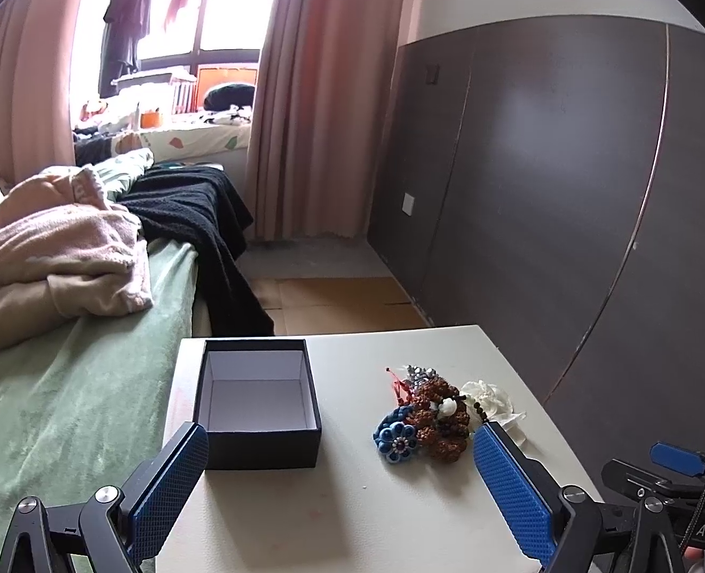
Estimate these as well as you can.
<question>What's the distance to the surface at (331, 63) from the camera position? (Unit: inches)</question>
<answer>50.1 inches</answer>
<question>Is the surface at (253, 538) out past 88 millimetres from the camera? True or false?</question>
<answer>true</answer>
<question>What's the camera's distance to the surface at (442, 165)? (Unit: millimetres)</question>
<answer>1137 millimetres</answer>
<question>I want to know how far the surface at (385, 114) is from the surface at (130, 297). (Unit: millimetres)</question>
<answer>1474 millimetres</answer>
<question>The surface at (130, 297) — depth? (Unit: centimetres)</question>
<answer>38.6 centimetres</answer>
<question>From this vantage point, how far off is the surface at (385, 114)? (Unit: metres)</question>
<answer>1.476 metres</answer>
